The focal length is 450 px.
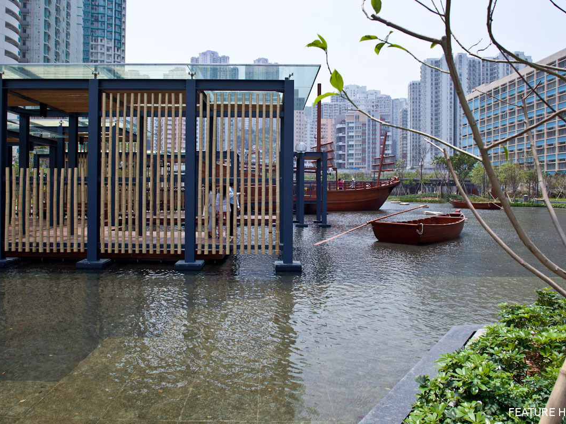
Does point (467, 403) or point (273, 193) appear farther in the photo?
point (273, 193)

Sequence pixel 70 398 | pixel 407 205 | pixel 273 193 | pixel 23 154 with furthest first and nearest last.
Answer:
pixel 407 205 > pixel 273 193 > pixel 23 154 > pixel 70 398

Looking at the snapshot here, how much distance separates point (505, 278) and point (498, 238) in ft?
20.7

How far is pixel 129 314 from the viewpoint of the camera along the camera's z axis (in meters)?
4.96

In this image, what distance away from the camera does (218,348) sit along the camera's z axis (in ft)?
12.9

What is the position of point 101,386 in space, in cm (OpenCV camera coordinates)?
(-128, 123, 315)

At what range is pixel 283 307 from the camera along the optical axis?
535 cm

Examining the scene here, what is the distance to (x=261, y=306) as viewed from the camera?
5.37 m

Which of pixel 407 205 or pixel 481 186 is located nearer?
pixel 407 205

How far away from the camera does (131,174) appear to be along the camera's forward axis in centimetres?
748

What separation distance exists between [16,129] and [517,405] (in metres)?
14.5

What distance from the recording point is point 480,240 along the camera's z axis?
12.8 metres

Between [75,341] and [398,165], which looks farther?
[398,165]

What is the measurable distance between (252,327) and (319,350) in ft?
2.86

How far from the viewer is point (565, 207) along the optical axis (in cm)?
3533

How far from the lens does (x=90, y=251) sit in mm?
7710

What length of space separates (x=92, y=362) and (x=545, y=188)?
3380 millimetres

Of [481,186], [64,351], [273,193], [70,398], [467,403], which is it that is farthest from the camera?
[481,186]

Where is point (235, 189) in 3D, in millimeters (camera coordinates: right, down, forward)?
(-868, -410, 8163)

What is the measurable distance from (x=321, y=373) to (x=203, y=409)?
101 centimetres

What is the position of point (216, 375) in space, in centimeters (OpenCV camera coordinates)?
(-50, 123, 337)

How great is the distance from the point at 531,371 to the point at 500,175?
47.8 meters

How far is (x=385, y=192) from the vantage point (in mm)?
31131
